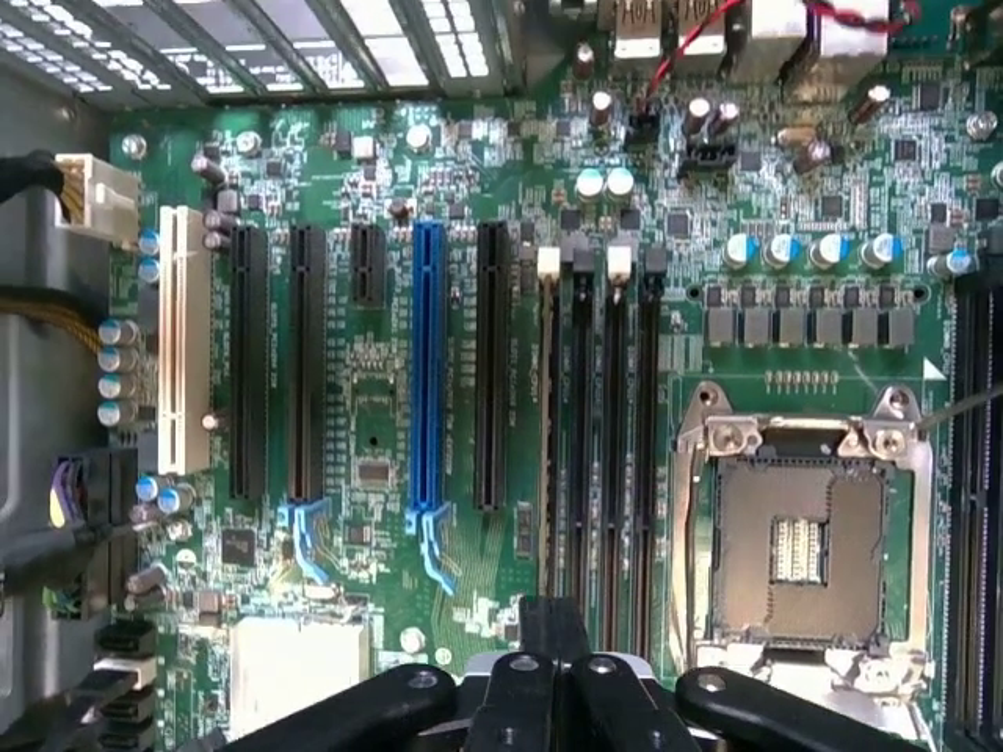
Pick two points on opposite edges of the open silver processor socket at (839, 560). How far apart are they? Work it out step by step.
Physical size ~ 7.8 cm
Endpoints: (672, 556), (930, 563)
Size in pixels = sqrt((930 - 672)**2 + (563 - 556)**2) = 258 px
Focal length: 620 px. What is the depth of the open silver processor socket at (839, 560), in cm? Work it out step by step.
Distance = focal length * physical size / size in pixels = 620 * 7.8 / 258 = 18.7 cm
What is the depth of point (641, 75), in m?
0.19
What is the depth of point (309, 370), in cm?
20.1
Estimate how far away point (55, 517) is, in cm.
17.8
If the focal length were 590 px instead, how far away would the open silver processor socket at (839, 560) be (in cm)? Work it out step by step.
Distance = focal length * physical size / size in pixels = 590 * 7.8 / 258 = 17.8 cm
